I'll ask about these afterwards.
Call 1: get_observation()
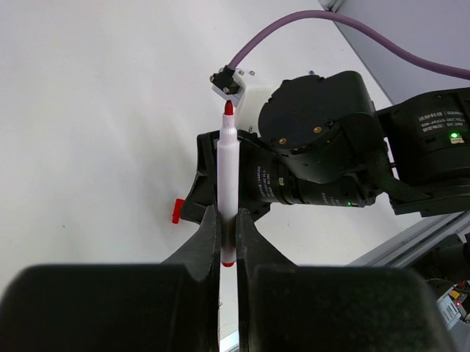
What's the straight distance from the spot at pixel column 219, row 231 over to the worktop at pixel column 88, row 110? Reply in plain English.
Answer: Close to 39.3 cm.
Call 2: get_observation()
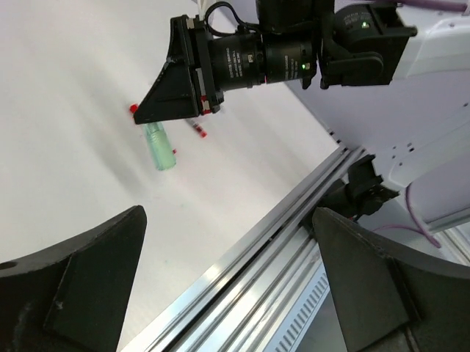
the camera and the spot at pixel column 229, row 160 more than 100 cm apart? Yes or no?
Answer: no
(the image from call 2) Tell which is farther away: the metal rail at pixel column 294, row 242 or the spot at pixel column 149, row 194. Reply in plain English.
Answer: I think the metal rail at pixel column 294, row 242.
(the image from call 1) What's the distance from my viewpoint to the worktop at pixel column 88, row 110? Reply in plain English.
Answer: The camera is 42.1 cm from the worktop at pixel column 88, row 110.
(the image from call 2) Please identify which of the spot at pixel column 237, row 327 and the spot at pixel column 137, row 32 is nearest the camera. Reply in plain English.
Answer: Closer: the spot at pixel column 237, row 327
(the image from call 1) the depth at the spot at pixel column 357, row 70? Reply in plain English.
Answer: It's about 77.6 cm away.
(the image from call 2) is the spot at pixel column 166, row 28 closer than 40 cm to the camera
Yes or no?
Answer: no
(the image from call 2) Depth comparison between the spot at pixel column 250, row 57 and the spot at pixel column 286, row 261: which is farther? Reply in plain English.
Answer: The spot at pixel column 286, row 261 is more distant.
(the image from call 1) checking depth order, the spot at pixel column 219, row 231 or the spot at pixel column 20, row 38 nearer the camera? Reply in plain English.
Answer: That's the spot at pixel column 219, row 231.
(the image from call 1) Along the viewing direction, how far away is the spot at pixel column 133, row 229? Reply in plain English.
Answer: Looks like 36.8 cm.
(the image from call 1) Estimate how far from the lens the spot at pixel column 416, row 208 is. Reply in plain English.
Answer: The camera is 19.8 cm from the spot at pixel column 416, row 208.
